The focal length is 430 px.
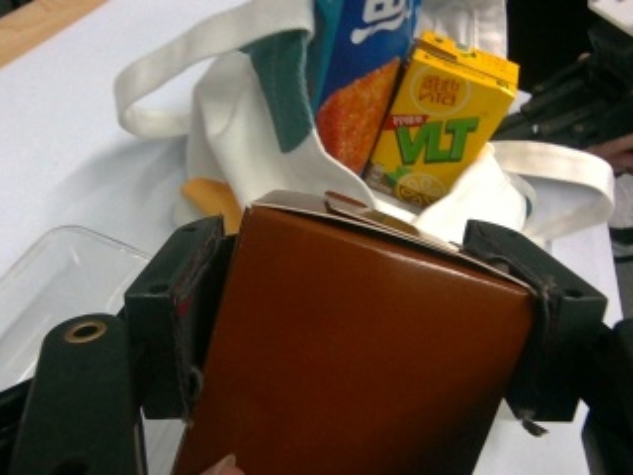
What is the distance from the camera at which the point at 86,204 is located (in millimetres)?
272

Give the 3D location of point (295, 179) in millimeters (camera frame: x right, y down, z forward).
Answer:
(-9, -25, 188)

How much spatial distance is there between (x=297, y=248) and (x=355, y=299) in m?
0.01

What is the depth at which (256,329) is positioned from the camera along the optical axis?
78mm

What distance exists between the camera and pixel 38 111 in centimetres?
31.2

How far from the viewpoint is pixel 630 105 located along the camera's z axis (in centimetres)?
30.2

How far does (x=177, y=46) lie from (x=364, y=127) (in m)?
0.12

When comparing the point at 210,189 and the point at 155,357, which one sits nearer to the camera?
the point at 155,357

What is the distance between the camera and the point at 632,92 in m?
0.30

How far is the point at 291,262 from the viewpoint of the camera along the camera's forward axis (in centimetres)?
7.7

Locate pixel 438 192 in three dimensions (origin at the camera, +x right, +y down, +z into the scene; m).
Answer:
(0.087, -0.032, 0.309)

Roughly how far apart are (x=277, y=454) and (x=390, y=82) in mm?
229

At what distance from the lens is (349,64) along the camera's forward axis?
0.695ft

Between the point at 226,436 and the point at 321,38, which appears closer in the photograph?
the point at 226,436

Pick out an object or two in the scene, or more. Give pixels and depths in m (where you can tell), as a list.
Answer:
- clear tray [12, 305]
- brown carton [361, 347]: 0.078 m

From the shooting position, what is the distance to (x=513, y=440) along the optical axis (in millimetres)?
234

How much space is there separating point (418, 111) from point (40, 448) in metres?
0.27

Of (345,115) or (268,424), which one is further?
(345,115)
